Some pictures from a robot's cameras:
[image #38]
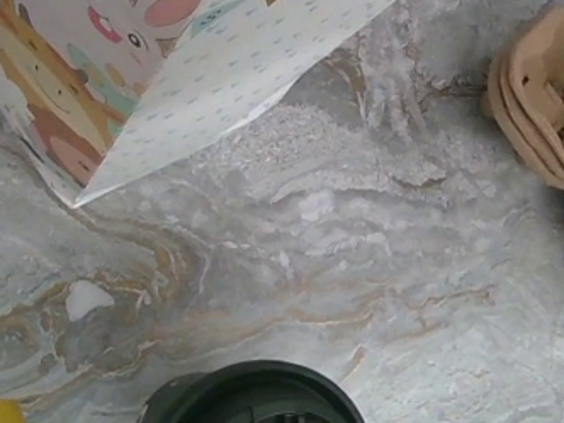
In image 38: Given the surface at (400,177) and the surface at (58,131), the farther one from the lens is the surface at (400,177).
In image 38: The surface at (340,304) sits 0.384m from the camera.
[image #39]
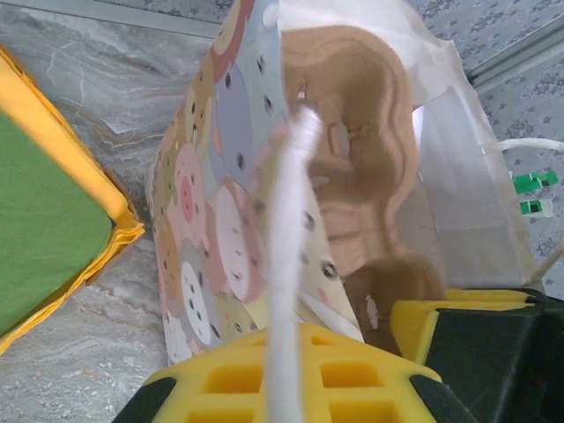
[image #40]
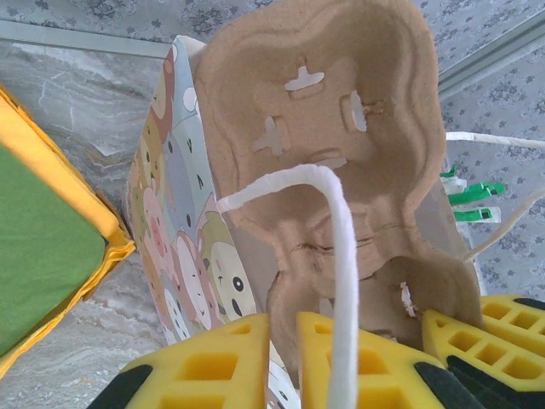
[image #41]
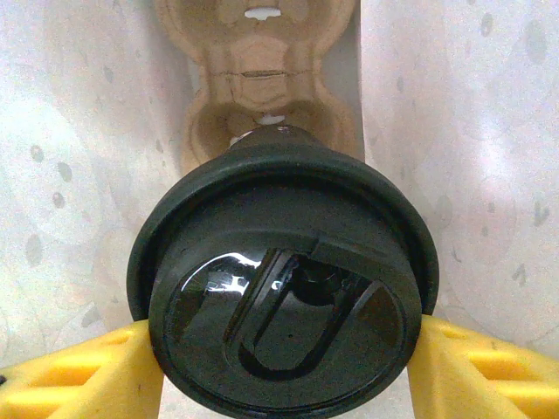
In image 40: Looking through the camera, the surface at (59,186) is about 0.287m away.
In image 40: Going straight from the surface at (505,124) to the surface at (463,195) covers 0.449m.
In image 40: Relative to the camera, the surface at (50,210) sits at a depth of 0.276m.
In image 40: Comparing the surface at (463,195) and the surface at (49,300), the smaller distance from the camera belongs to the surface at (49,300).
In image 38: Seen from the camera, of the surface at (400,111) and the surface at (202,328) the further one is the surface at (400,111).
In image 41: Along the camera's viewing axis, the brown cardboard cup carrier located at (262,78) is 0.181m out.
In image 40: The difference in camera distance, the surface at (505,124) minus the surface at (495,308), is 0.491m.
